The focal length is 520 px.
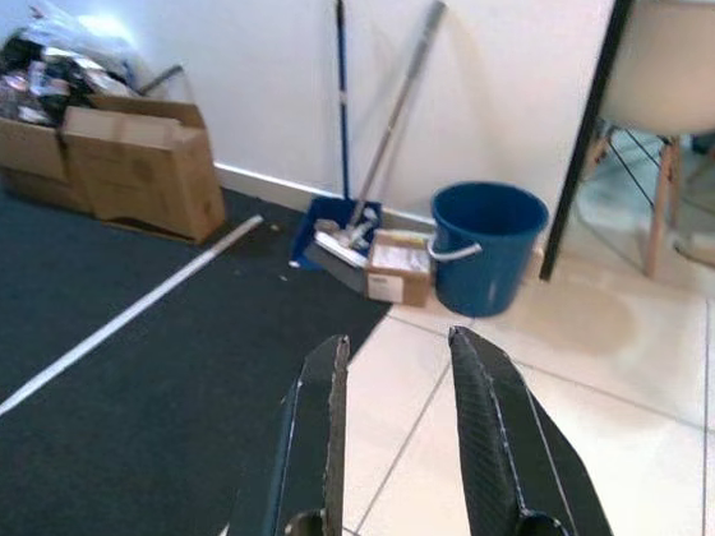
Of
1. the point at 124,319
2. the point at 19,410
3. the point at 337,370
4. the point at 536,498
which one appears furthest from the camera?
the point at 124,319

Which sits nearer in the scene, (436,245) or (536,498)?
(536,498)

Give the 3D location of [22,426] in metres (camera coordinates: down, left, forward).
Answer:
(0.319, 0.672, 1.027)

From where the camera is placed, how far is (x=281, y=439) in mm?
74

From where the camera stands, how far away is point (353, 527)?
0.896m

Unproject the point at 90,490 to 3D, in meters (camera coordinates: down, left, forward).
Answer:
(0.406, 0.487, 0.929)

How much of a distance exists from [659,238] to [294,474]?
160.7 cm

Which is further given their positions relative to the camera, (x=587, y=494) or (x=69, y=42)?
(x=69, y=42)

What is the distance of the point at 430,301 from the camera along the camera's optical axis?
1351 mm

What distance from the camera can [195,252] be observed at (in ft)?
4.889

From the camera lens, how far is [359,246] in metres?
1.431

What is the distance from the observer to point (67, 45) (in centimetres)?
152.6

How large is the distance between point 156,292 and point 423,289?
0.687m

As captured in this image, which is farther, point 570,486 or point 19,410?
point 19,410

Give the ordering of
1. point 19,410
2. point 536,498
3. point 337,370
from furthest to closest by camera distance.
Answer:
1. point 19,410
2. point 337,370
3. point 536,498

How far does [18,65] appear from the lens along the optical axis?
1551 millimetres

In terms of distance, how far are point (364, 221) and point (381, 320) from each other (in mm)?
357

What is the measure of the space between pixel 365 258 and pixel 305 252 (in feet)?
0.627

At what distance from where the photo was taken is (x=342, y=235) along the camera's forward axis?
1.455m

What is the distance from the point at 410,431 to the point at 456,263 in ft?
1.364

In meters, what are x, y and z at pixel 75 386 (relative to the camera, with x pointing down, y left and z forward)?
(0.255, 0.607, 1.108)

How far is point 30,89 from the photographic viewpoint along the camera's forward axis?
1514mm

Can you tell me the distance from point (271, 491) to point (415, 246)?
1294 millimetres
